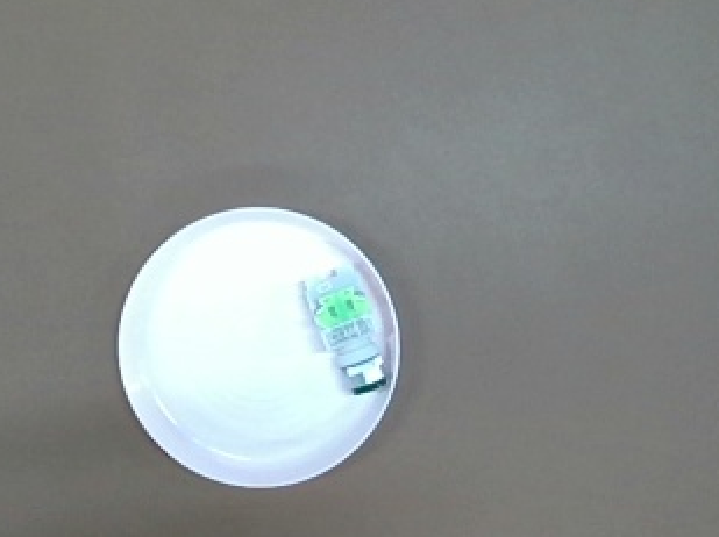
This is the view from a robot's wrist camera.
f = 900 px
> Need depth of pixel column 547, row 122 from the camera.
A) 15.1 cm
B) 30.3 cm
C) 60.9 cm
C
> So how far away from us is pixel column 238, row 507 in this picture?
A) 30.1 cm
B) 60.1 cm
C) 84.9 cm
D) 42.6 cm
B
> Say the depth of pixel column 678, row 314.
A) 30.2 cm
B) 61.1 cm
B
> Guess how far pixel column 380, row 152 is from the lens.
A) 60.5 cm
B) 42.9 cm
A
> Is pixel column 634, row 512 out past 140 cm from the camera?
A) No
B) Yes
A
